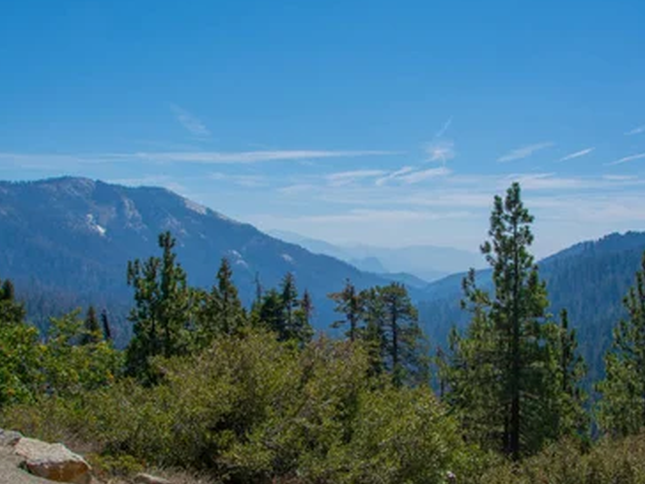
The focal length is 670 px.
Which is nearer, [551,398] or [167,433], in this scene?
[167,433]

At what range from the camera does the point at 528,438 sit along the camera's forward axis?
2929 centimetres

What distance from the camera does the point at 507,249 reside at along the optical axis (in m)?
27.1

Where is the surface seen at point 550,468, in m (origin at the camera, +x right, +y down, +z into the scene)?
(3.60, 3.60, 10.20)

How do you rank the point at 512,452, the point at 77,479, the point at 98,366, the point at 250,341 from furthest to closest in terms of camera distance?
1. the point at 512,452
2. the point at 98,366
3. the point at 250,341
4. the point at 77,479

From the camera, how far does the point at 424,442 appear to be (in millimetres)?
10152

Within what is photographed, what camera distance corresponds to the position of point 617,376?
121 ft

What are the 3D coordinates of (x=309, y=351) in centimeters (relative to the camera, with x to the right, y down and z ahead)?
(-27, 230, 1406)

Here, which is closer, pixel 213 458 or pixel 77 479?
pixel 77 479

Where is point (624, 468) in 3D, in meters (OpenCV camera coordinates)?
(4.25, 3.19, 8.96)

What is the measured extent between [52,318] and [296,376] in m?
12.2

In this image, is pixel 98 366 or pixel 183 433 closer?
pixel 183 433

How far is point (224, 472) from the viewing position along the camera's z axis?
10768 millimetres

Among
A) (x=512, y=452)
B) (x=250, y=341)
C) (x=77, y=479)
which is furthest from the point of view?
(x=512, y=452)

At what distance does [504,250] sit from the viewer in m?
27.2

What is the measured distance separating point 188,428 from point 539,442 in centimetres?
2156

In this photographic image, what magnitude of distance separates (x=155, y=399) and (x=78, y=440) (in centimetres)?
160

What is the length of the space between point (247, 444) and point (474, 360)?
20.0 metres

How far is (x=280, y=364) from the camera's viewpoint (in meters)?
12.7

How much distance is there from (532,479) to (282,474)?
13.0 feet

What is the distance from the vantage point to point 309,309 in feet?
156

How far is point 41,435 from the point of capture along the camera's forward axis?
1144 cm

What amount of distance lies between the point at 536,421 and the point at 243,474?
21.4 metres
